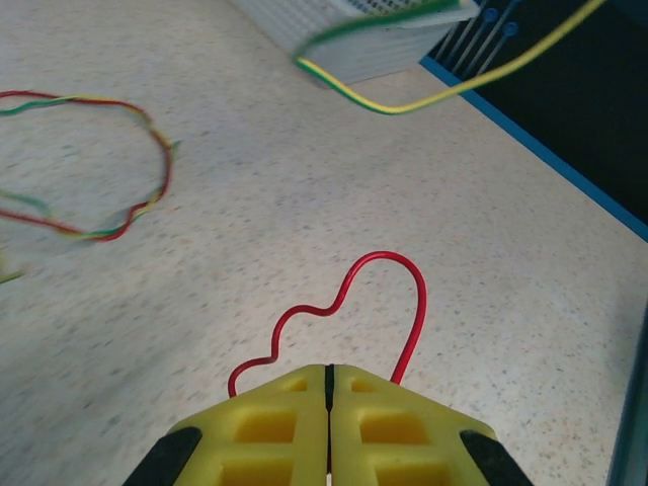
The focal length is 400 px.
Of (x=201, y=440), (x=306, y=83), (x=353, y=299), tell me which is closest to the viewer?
(x=201, y=440)

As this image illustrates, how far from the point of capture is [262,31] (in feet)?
1.601

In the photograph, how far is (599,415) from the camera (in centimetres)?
31.1

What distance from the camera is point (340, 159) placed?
15.58 inches

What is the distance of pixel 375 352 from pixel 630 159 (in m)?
0.501

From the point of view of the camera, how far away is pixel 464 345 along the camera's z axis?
30.8 cm

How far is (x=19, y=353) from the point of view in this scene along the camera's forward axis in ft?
0.681

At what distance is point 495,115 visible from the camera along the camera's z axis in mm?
593

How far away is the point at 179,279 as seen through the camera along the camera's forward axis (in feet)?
0.862

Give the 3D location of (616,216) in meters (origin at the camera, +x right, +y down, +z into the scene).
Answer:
(0.403, -0.036, 0.538)

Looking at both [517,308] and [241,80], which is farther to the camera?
[241,80]

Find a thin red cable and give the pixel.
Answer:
(385, 254)

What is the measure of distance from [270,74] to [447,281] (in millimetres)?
298

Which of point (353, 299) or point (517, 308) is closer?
point (353, 299)

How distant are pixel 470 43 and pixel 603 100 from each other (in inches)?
8.08

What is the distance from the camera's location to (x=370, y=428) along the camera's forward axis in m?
0.071

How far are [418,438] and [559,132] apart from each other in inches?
25.14

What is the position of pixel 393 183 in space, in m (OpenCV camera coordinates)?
(0.071, -0.060, 0.402)
